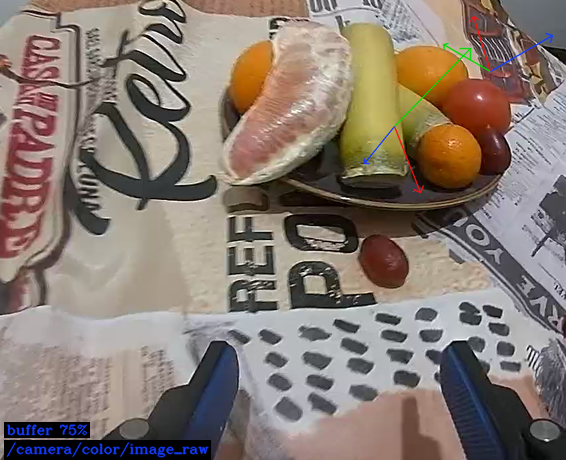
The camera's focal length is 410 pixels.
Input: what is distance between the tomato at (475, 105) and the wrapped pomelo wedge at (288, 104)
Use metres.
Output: 0.121 meters
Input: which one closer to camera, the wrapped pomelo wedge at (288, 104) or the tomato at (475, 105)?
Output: The wrapped pomelo wedge
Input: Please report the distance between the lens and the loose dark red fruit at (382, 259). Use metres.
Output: 0.194 meters
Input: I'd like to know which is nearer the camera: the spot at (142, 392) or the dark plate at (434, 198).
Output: The spot at (142, 392)
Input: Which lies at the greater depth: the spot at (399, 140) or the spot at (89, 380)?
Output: The spot at (399, 140)
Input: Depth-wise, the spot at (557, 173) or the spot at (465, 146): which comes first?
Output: The spot at (465, 146)
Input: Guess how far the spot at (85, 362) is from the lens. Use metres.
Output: 0.166 meters
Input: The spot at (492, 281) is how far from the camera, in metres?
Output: 0.194 meters
